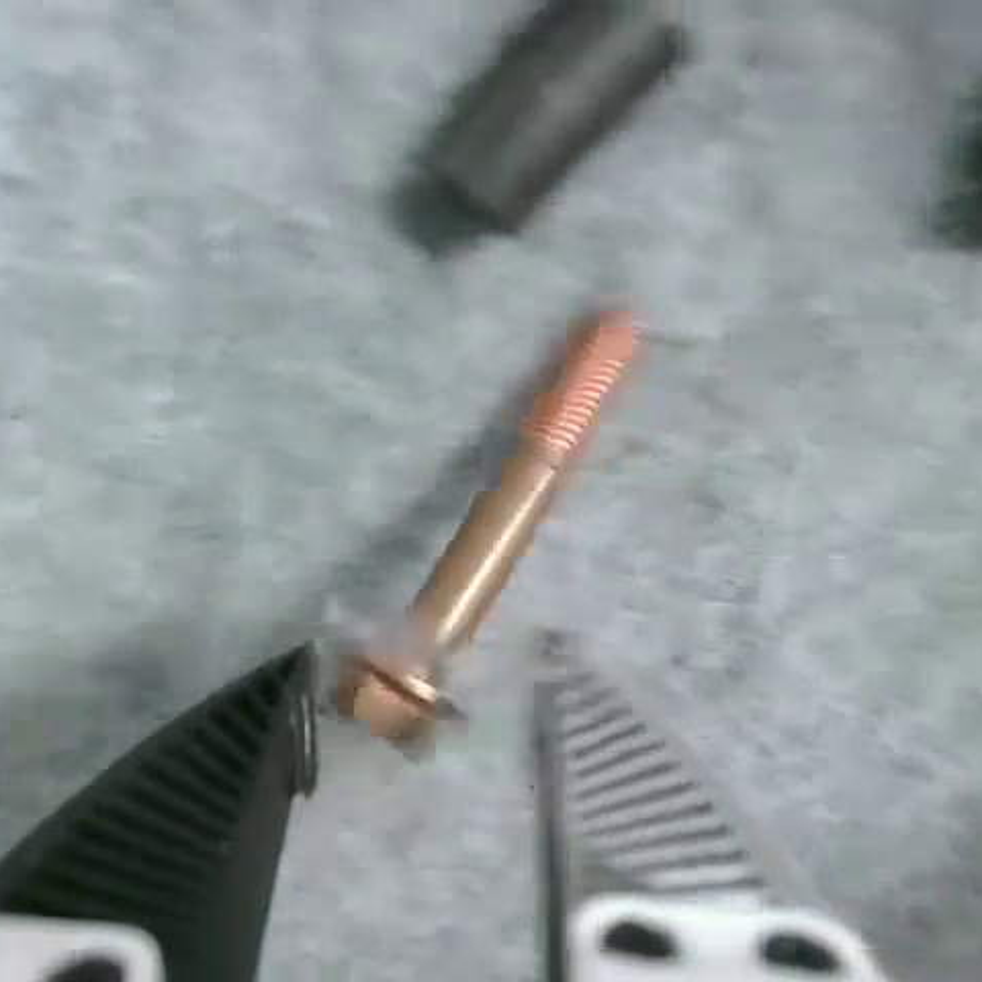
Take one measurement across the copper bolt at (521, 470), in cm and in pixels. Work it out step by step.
Actual size: about 7.3 cm
Edges: (372, 727), (614, 312)
Size in the image = sqrt((614 - 372)^2 + (727 - 312)^2) = 480 px
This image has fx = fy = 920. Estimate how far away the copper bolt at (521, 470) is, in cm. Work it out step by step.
Depth = focal length * actual size / size in the image = 920 * 7.3 / 480 = 14.0 cm
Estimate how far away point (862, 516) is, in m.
0.149
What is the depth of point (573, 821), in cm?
8.7
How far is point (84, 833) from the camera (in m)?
0.089
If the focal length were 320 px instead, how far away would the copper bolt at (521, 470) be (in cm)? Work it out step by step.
Depth = focal length * actual size / size in the image = 320 * 7.3 / 480 = 4.9 cm
